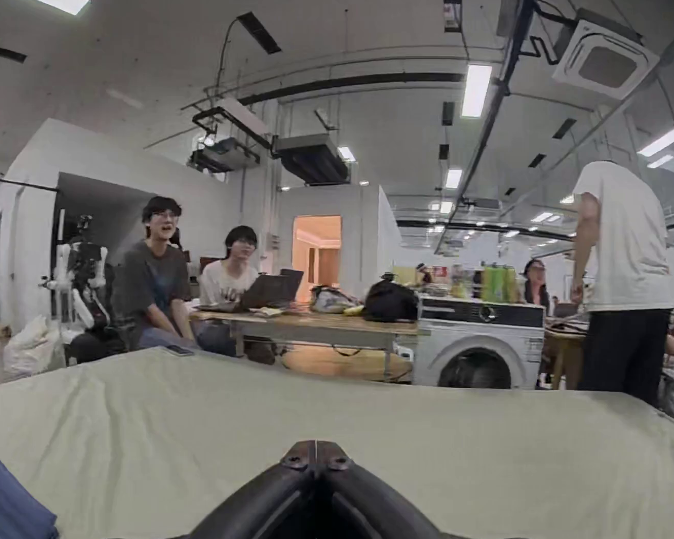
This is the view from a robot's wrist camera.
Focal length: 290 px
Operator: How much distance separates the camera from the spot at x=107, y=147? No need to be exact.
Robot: 130 inches or so.
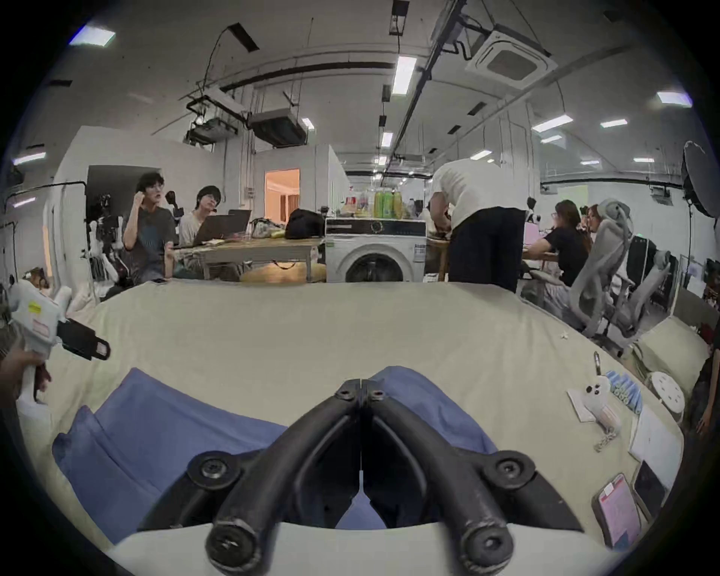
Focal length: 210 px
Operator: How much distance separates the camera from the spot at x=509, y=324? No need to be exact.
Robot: 20 inches or so.
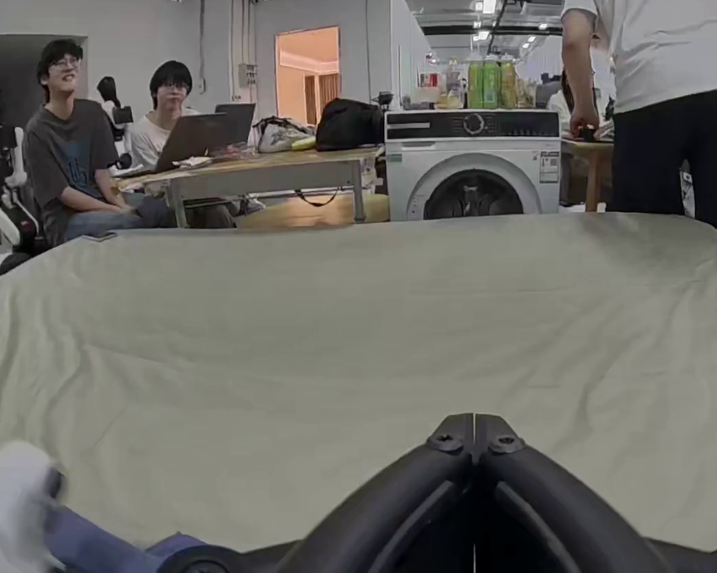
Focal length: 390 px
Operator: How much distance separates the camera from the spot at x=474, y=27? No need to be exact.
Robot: 248 inches or so.
